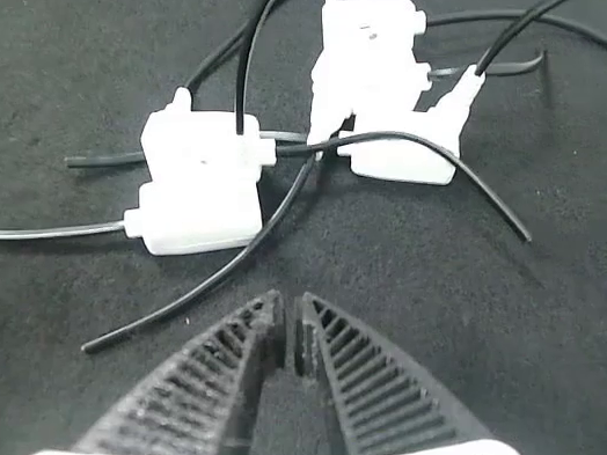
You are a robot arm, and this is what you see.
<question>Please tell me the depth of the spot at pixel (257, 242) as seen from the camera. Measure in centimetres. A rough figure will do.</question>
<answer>About 22 centimetres from the camera.</answer>
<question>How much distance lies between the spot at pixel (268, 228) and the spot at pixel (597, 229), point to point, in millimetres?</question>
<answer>Close to 143 millimetres.</answer>
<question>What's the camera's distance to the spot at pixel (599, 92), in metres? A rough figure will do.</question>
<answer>It's about 0.26 metres away.</answer>
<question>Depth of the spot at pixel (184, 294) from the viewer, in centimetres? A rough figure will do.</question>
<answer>The spot at pixel (184, 294) sits about 21 centimetres away.</answer>
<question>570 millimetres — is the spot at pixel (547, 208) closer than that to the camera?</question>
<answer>yes</answer>
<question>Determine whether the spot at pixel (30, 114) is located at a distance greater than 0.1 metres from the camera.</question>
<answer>yes</answer>
